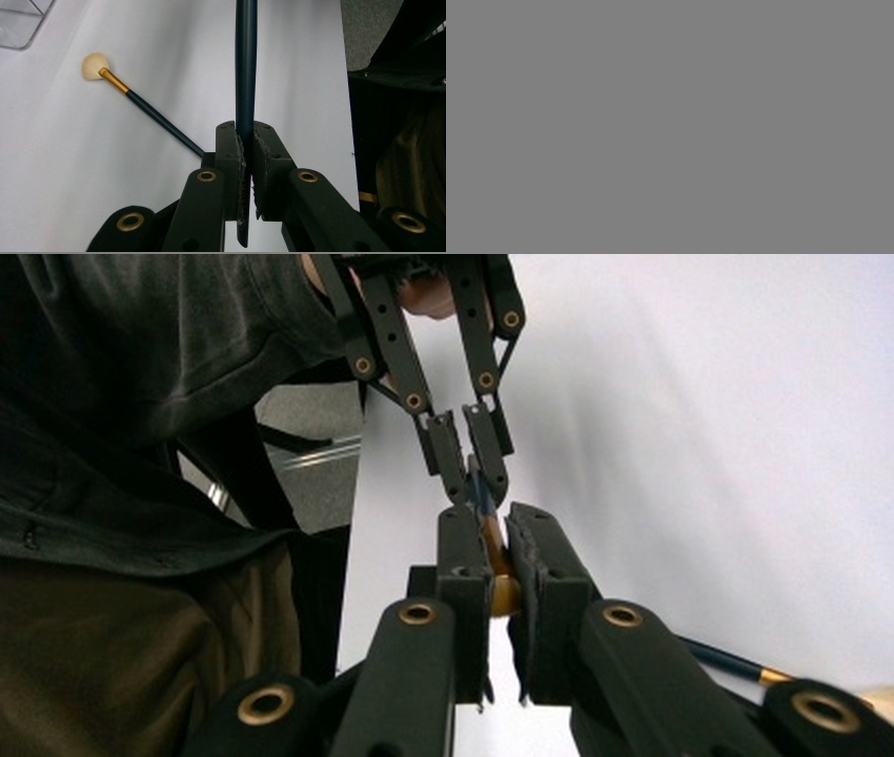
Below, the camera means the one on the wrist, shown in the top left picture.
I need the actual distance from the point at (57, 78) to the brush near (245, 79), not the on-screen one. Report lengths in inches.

8.0 in.

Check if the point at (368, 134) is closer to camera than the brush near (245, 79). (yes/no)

No.

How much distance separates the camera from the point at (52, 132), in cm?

18.9 cm.

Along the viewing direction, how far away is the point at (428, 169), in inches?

9.8 in.

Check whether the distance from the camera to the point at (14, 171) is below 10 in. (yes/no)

Yes.

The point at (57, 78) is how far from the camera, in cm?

20.7 cm.

